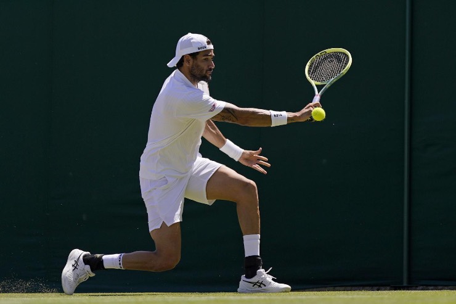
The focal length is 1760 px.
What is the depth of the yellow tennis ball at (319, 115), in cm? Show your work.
Endpoints: (311, 114), (325, 114)
Real size ~ 8.5 cm
Apparent size = 325 - 311 = 14 px
Depth = focal length * real size / apparent size = 1760 * 8.5 / 14 = 1068.6 cm
